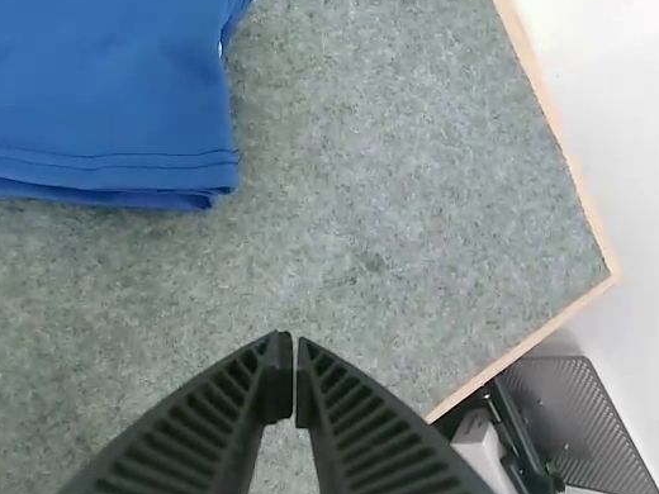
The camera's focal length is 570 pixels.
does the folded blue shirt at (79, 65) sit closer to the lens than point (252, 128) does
Yes.
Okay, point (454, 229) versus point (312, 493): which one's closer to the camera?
Closer: point (312, 493)
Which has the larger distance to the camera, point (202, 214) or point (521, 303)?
That's point (521, 303).
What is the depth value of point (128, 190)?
Close to 275mm.
